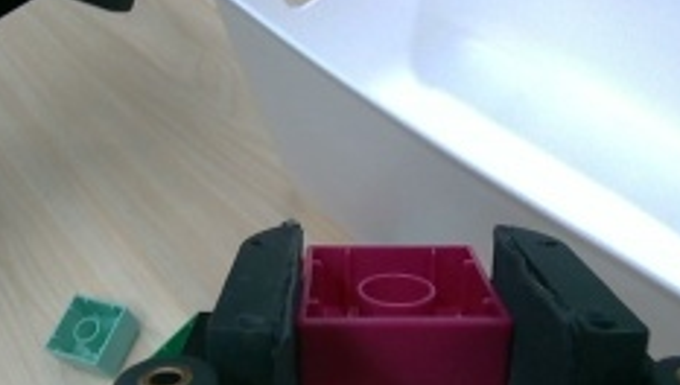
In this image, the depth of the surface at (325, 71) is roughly 20.1 cm.
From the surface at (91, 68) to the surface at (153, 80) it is 5.5 cm.
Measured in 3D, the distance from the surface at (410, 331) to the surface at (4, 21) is 53.5 cm.
